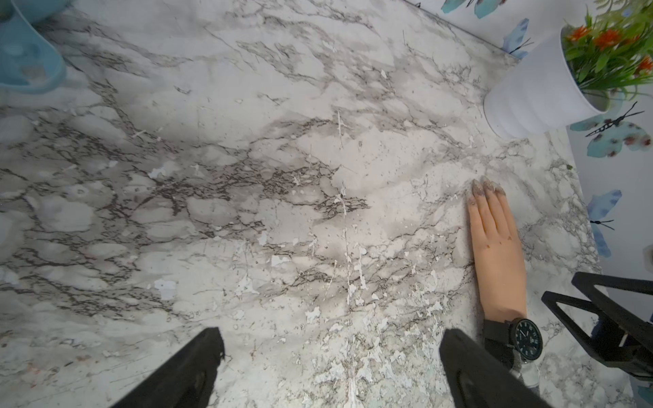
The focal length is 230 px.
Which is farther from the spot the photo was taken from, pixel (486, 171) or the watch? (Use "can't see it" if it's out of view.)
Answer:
pixel (486, 171)
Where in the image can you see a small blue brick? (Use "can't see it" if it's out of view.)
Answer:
can't see it
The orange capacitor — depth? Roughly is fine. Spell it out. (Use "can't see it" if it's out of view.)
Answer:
can't see it
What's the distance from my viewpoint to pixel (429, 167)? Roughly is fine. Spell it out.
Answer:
three hundred twenty-eight millimetres
